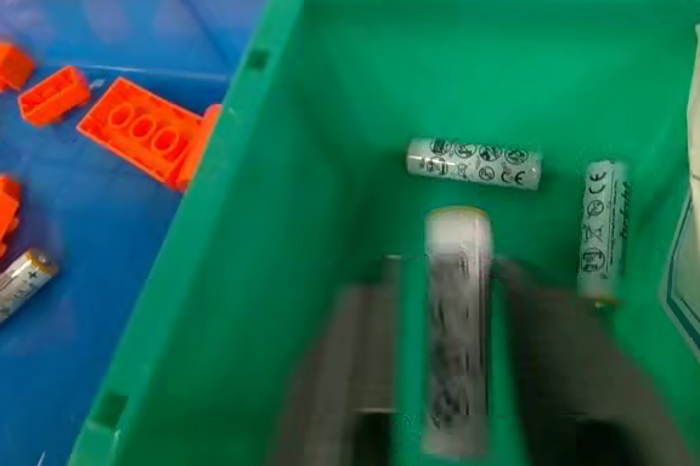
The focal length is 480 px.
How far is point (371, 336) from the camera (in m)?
0.071
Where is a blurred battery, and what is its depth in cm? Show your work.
Pixel: (457, 327)
Edge pixels: (430, 332), (486, 332)
Size in the image = 486 - 430 = 56 px
True size ≈ 1.1 cm
Distance from the camera = focal length × true size / size in the image = 480 × 1.1 / 56 = 9.4 cm
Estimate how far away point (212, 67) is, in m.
0.234
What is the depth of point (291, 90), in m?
0.135
